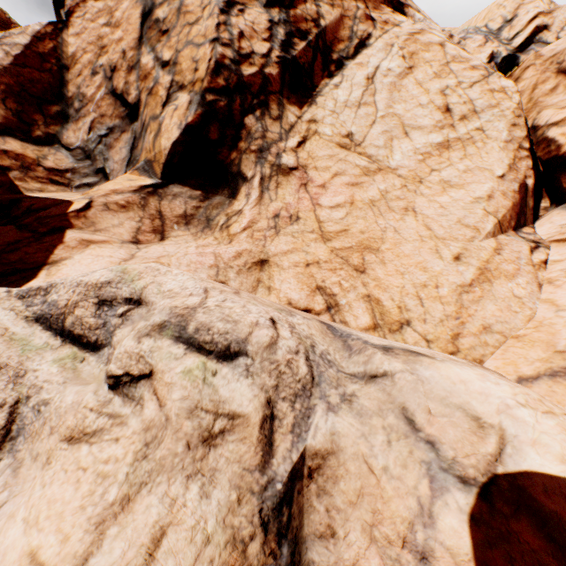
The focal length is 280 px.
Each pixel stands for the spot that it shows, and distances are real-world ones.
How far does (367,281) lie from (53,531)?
26.8ft

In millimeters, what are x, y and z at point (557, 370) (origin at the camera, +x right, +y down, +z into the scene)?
(6341, 2012, 6535)

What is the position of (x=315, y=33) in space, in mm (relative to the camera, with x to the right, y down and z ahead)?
(1450, -11221, 12711)

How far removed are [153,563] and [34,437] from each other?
284 cm

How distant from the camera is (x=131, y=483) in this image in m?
2.76

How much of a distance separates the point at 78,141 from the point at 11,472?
616 inches

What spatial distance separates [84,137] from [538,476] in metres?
18.8

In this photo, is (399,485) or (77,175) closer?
(399,485)

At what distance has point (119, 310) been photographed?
495cm

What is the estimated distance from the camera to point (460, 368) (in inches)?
118

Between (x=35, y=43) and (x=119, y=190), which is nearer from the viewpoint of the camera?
(x=119, y=190)

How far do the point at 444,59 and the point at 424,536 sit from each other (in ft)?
59.2

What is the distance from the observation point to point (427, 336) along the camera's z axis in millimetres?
7840

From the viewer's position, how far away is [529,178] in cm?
1128

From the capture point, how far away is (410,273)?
8.84 metres

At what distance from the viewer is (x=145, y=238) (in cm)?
962

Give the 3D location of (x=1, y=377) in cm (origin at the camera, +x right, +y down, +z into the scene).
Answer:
(-425, 142, 427)

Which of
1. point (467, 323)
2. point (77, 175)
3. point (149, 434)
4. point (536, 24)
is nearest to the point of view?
point (149, 434)

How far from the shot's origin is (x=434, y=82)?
42.6ft

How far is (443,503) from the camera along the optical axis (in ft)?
6.78

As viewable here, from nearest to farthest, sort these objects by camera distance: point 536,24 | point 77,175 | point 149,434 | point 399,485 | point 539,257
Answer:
point 399,485
point 149,434
point 539,257
point 77,175
point 536,24

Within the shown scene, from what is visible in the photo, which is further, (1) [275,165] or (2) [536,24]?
(2) [536,24]

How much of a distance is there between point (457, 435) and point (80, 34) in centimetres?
2177
